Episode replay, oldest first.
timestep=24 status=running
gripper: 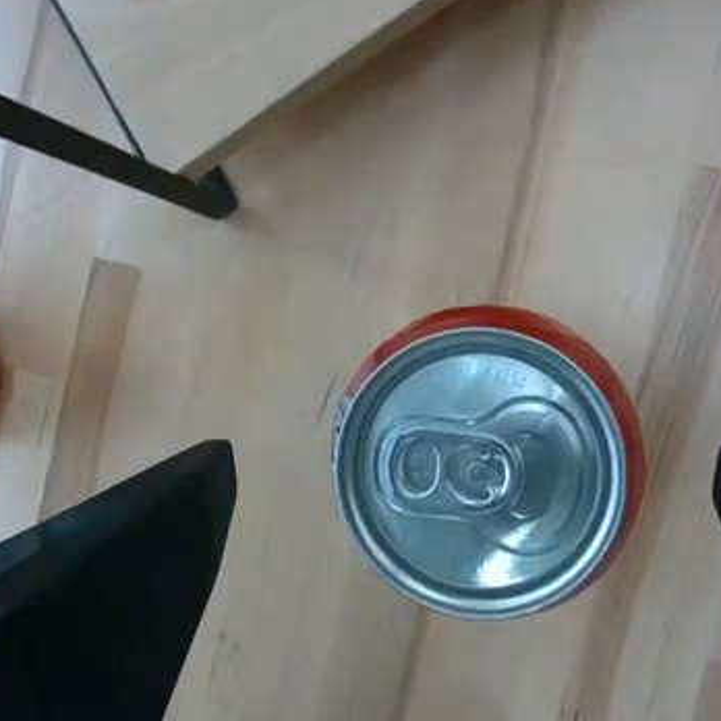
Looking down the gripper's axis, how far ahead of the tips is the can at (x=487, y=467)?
1.3 cm
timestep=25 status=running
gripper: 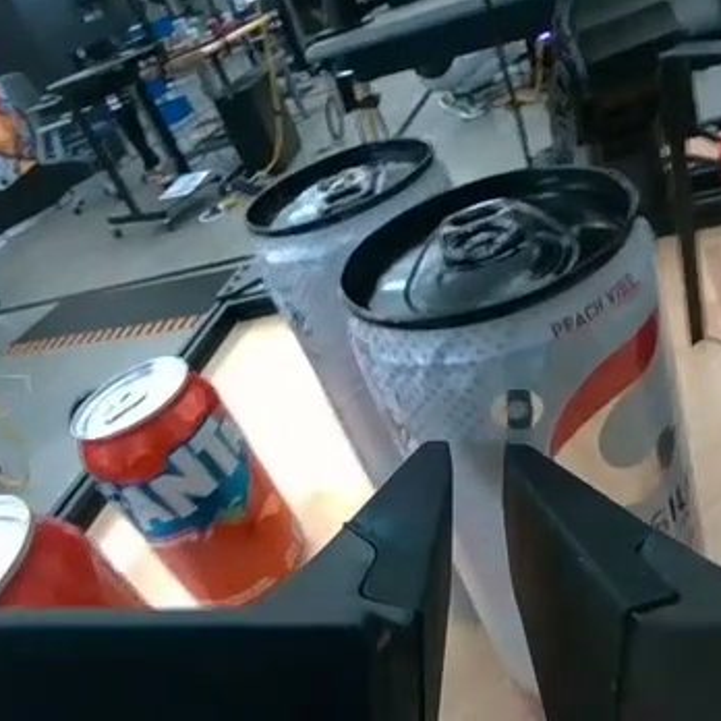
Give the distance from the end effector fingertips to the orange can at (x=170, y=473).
21.0 cm
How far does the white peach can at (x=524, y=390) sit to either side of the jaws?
0.7 cm right
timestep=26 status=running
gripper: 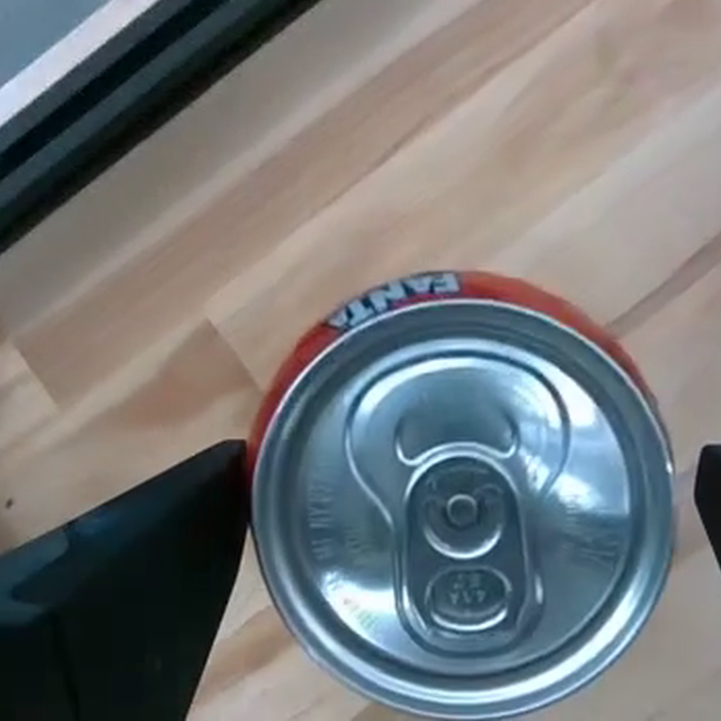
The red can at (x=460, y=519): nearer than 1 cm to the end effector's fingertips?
no
